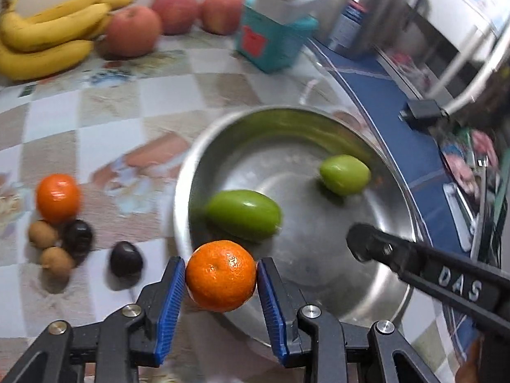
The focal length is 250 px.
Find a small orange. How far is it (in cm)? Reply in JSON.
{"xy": [221, 271], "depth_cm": 11.3}
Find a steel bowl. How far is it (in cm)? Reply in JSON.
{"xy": [269, 151], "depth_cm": 24.3}
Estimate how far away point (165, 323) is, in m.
0.073
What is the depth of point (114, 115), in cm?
23.2
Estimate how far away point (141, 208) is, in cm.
19.9
